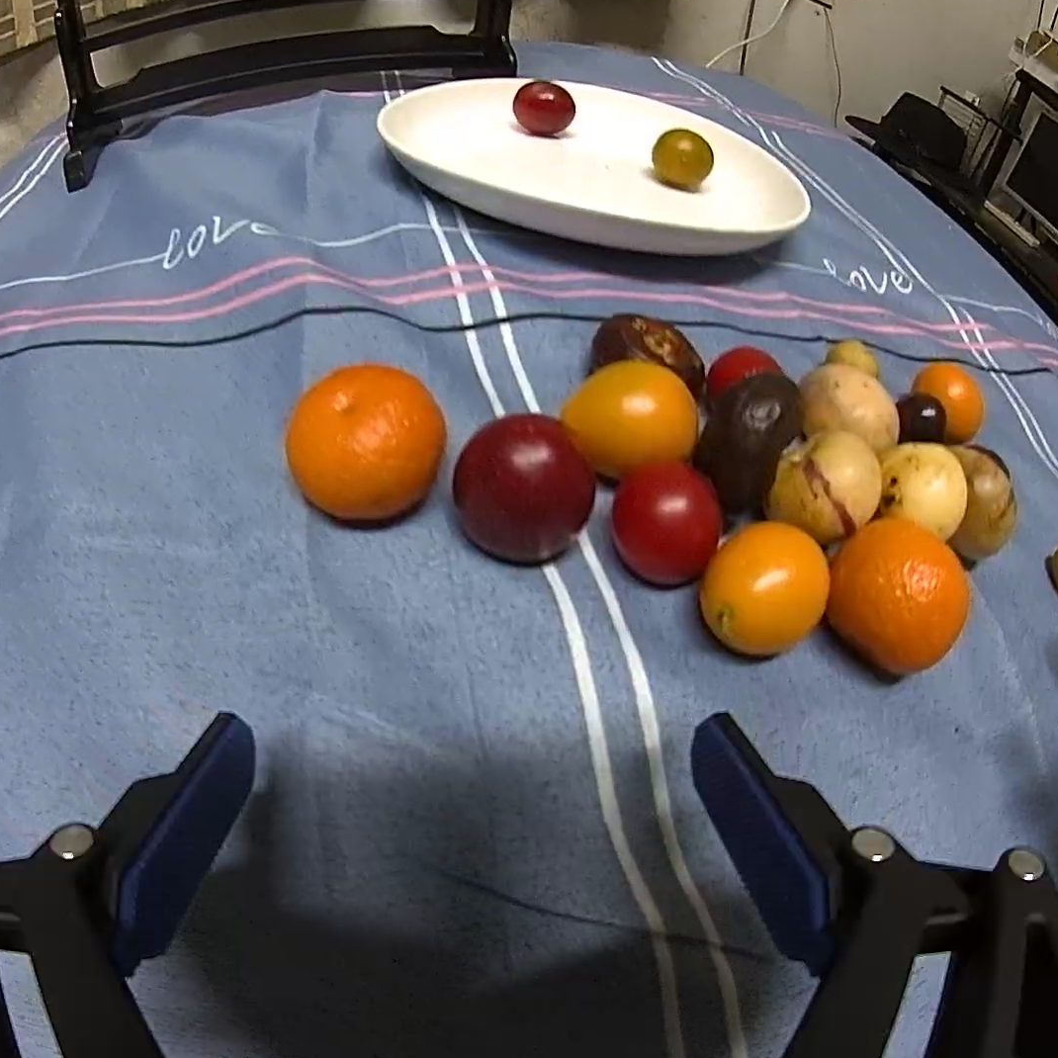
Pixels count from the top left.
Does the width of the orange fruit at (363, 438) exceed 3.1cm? Yes
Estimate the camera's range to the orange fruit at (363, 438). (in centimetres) Approx. 15.1cm
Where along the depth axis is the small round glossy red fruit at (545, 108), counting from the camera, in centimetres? Approx. 31.6cm
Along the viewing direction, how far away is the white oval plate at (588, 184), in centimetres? Approx. 29.8cm
